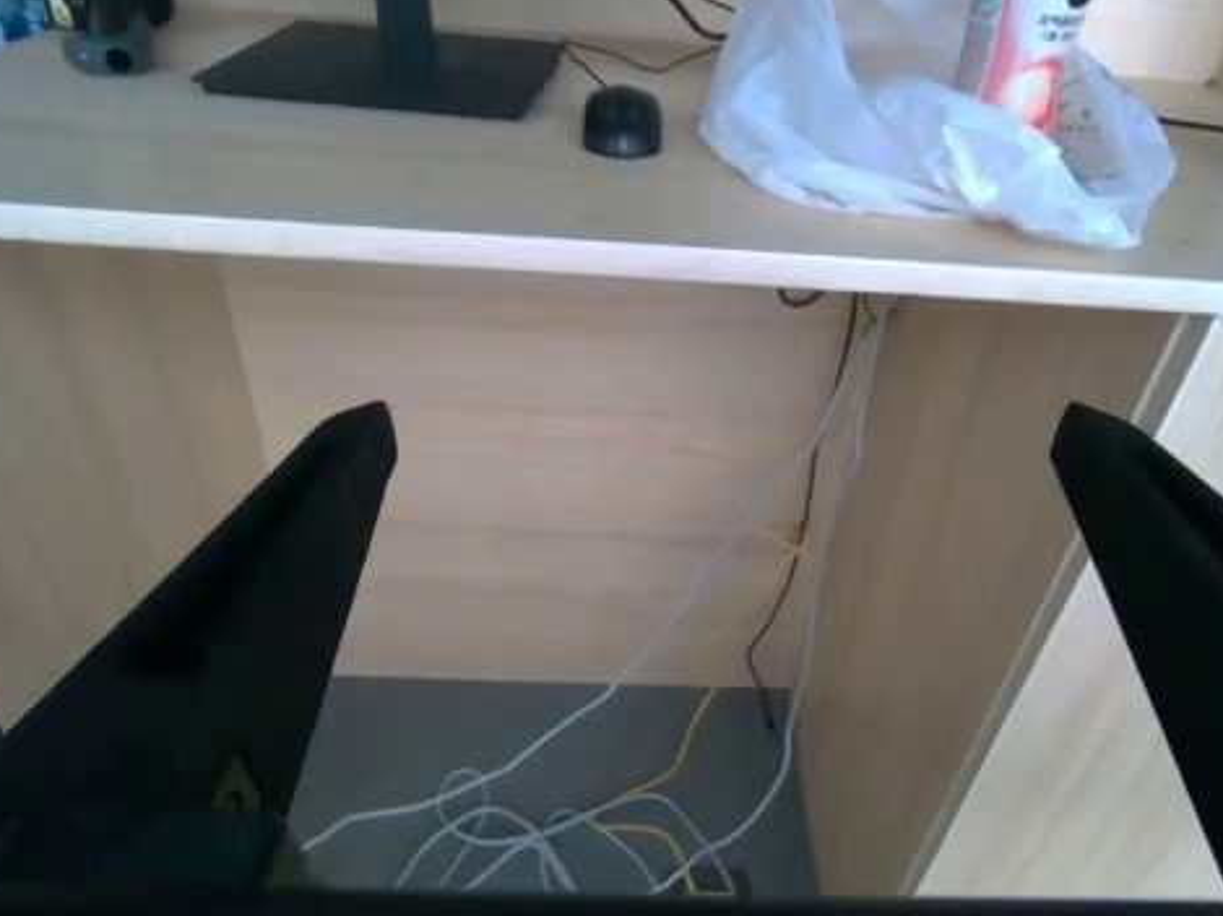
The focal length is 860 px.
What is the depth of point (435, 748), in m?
1.266
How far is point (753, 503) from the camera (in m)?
1.144
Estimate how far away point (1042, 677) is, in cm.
64.9
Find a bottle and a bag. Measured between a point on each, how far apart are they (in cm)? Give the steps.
Bottle: pixel (1036, 45), depth ≈ 45.0 cm
Bag: pixel (839, 121), depth ≈ 48.4 cm
Offset across the image ≈ 10.1 cm
Depth offset = 48.4 - 45.0 = 3.4 cm
Straight-line distance = √(offset across the image² + depth offset²) = √(10.1² + 3.4²) = 10.7 cm
